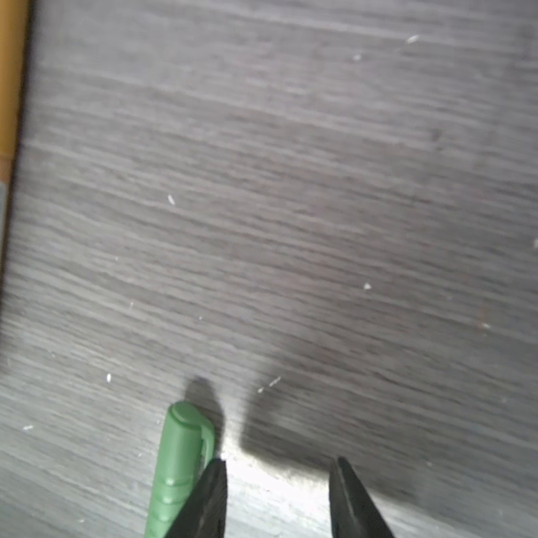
* **the dark green pen cap seen at (177,472) L/R:** Left
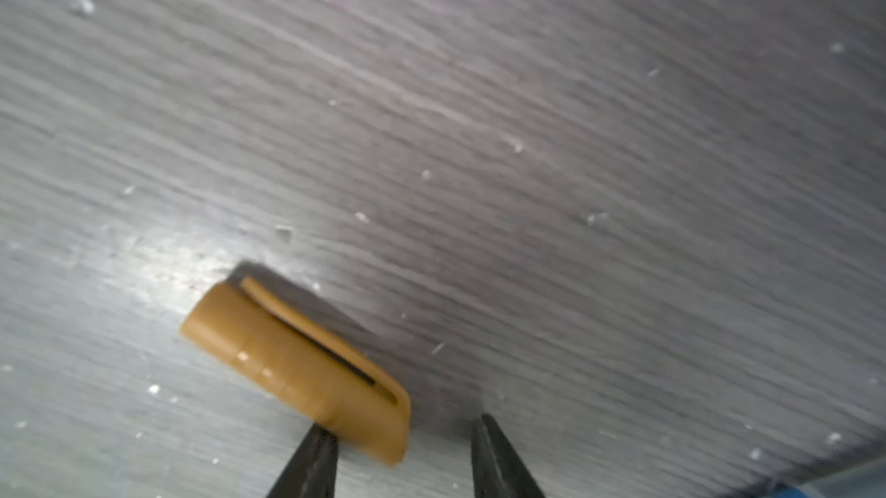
* **the ochre-brown cap seen at (299,363) L/R:** Left
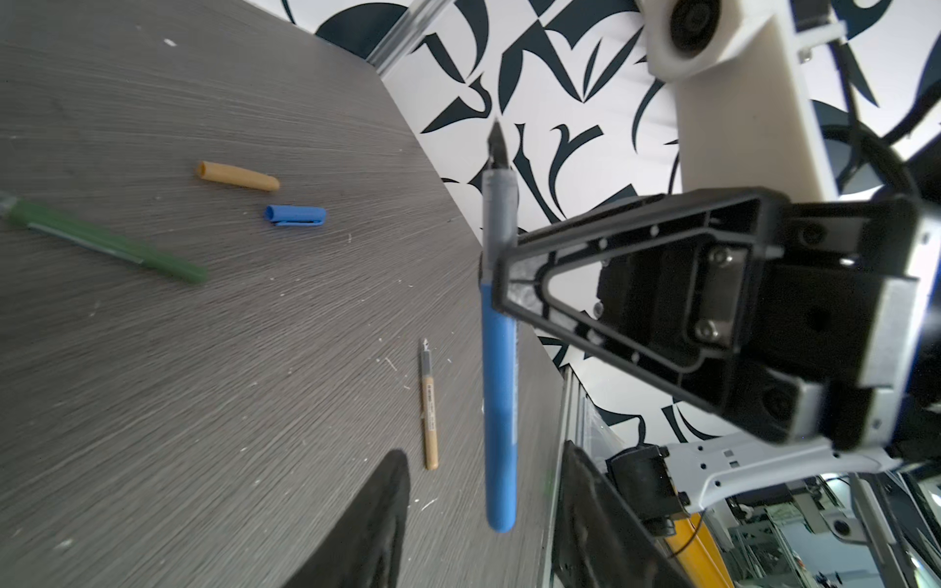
* **the blue cap L/R:** Left
